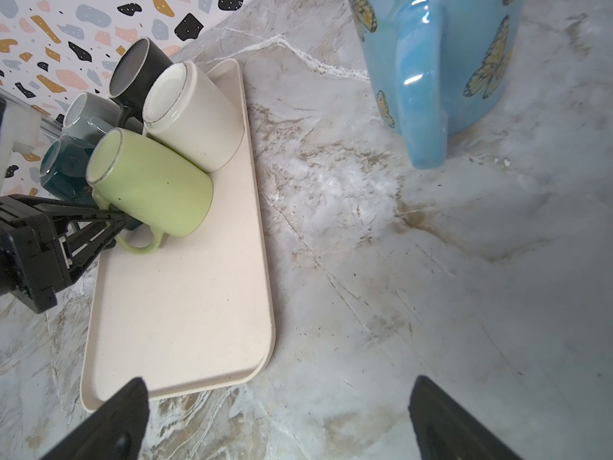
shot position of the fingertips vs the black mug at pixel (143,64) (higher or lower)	lower
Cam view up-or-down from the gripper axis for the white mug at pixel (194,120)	up
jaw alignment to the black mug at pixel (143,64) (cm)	15.3 left, then 11.6 up
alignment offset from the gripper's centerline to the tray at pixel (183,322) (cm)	10.3 left, then 10.9 down
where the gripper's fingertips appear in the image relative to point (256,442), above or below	above
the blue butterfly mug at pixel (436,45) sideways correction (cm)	6.8 right
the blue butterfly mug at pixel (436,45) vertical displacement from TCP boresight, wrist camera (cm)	10.6 up
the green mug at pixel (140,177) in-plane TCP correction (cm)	13.6 left, then 2.2 up
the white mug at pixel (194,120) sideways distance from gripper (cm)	8.9 left
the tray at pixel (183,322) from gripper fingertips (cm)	21.2
